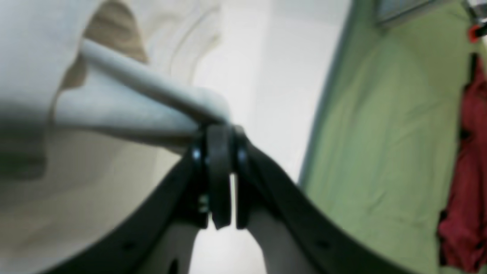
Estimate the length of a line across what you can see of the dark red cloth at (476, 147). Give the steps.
Physical size ≈ 46.0 cm
Endpoints: (476, 56), (476, 272)
Size in the image = 272 − 56 = 216 px
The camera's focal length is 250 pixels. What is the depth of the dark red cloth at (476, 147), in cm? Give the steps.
Depth = focal length × physical size ÷ size in the image = 250 × 46.0 ÷ 216 = 53.2 cm
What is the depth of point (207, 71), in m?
0.22
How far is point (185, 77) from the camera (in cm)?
20.9
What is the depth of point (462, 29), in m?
0.48
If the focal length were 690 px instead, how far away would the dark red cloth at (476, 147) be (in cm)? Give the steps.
Depth = focal length × physical size ÷ size in the image = 690 × 46.0 ÷ 216 = 146.9 cm
